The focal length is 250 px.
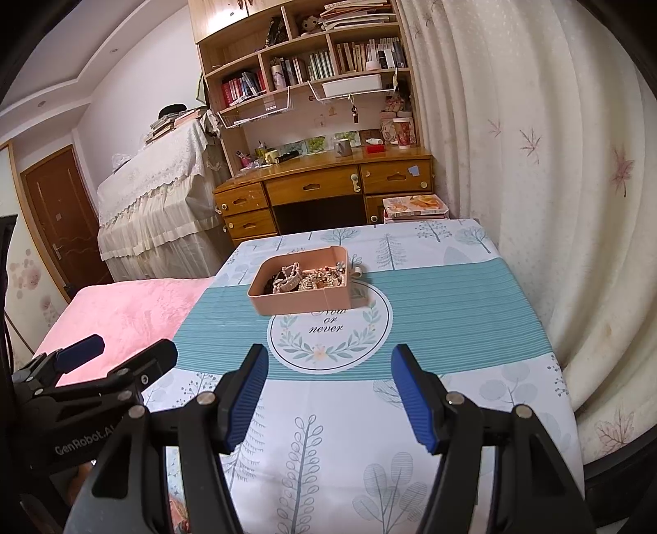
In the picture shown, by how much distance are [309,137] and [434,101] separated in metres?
0.922

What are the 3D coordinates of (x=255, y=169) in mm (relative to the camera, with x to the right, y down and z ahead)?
(-473, -729, 1439)

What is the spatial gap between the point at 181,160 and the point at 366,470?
66.74 inches

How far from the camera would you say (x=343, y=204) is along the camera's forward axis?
4.866 feet

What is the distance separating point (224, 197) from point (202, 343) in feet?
3.669

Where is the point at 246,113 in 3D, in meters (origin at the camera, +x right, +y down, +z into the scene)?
(-0.571, -1.169, 1.370)

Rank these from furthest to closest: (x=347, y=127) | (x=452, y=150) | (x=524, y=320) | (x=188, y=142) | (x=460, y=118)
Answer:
(x=347, y=127) > (x=188, y=142) > (x=452, y=150) > (x=460, y=118) > (x=524, y=320)

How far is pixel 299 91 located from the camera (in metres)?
1.178

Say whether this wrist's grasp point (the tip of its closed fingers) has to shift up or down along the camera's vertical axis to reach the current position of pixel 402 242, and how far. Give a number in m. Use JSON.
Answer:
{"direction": "up", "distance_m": 0.126}

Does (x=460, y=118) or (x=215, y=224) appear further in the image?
(x=215, y=224)

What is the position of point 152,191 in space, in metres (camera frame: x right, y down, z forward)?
(-1.211, -0.631, 1.325)

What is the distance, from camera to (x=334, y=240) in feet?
1.999

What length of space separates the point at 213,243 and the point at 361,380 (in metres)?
1.434

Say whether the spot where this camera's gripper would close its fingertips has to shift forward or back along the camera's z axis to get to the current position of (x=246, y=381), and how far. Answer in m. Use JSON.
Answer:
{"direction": "back", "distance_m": 0.040}

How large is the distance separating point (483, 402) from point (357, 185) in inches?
43.09

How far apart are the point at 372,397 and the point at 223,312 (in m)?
0.338

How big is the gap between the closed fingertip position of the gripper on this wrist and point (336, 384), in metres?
0.201

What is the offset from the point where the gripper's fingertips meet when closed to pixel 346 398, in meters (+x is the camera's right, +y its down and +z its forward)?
(0.020, 0.106, 0.158)

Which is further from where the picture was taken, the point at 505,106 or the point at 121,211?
the point at 121,211

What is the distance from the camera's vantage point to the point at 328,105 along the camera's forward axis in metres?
1.334

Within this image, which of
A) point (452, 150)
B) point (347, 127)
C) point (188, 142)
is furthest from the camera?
point (347, 127)

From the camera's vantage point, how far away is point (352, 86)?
992 millimetres

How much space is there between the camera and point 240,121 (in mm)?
1221

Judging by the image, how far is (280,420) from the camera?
27.8cm

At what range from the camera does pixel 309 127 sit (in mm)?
1451

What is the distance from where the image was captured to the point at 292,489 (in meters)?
0.204

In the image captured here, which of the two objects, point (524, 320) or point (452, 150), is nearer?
point (524, 320)
